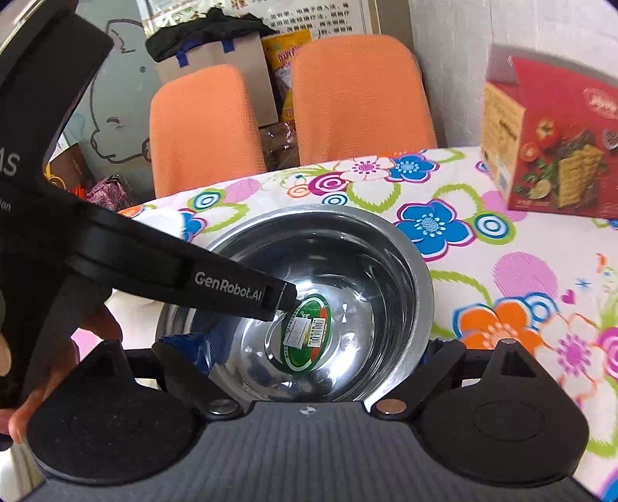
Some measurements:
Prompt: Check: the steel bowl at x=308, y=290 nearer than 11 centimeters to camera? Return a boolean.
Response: false

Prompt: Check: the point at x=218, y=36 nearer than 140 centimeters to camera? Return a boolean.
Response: true

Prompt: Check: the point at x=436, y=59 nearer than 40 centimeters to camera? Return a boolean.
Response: false

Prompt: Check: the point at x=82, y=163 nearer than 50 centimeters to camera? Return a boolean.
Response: false

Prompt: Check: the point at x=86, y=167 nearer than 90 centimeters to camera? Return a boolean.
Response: false

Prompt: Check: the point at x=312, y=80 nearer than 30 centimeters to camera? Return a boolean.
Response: false

